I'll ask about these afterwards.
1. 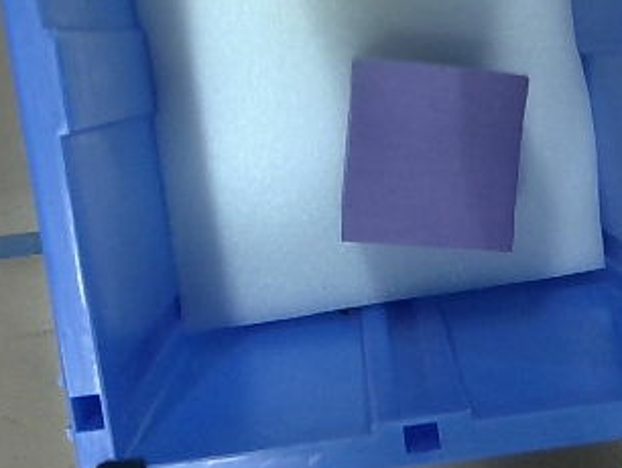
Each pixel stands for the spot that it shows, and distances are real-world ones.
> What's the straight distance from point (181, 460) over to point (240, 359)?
8.3 cm
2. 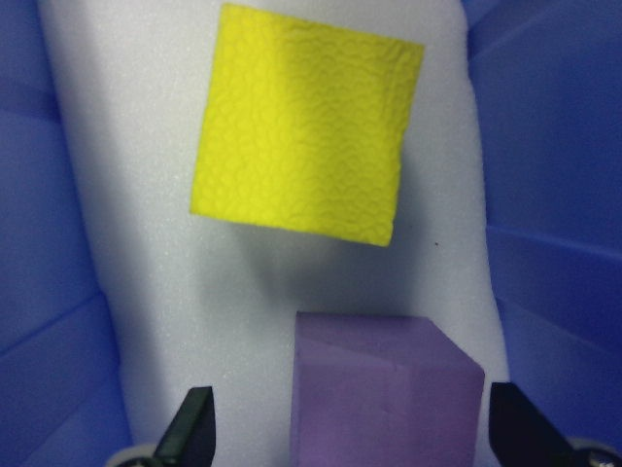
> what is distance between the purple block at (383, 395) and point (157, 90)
14.5 cm
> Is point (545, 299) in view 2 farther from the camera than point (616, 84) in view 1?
No
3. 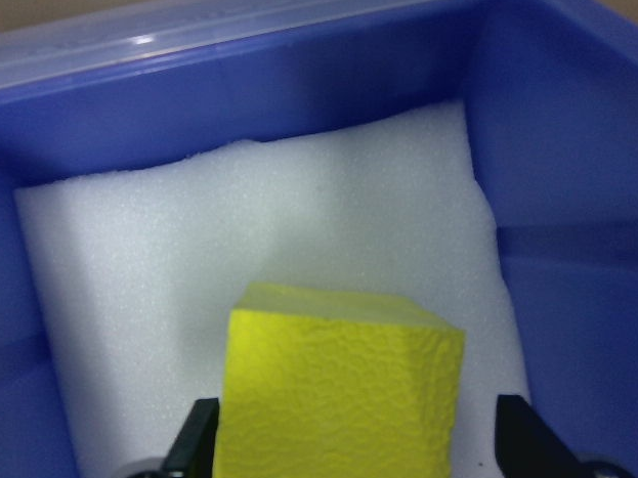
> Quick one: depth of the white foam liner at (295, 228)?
17.8 cm
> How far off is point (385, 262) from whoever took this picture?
17.9 cm
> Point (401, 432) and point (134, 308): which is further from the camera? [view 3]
Point (134, 308)
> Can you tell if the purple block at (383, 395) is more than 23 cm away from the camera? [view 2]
No
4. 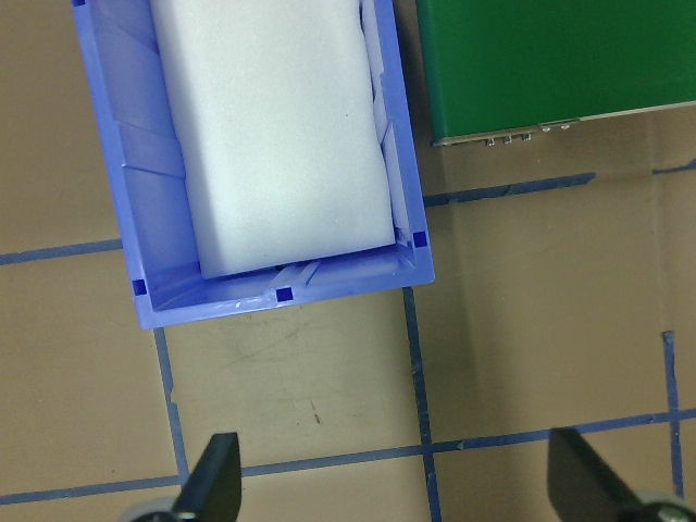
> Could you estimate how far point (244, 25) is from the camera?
42.0 cm
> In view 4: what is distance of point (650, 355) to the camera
48.0 cm
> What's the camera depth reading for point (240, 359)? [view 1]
36.3 cm
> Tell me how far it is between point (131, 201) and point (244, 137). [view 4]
12.6 cm
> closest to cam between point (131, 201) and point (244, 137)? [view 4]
Point (131, 201)
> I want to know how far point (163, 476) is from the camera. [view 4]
50.6 cm
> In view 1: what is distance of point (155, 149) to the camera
37.1 cm
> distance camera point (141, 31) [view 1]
36.1 cm
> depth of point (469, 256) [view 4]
47.4 cm
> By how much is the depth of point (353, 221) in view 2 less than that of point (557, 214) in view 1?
24.1 cm
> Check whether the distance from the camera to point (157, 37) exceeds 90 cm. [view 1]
No
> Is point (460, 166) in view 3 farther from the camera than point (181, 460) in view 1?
No
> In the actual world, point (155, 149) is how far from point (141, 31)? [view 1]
4.6 cm
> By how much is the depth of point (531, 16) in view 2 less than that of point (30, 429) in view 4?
35.5 cm
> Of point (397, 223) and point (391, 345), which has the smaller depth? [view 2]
Point (391, 345)
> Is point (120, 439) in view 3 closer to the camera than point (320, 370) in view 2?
No
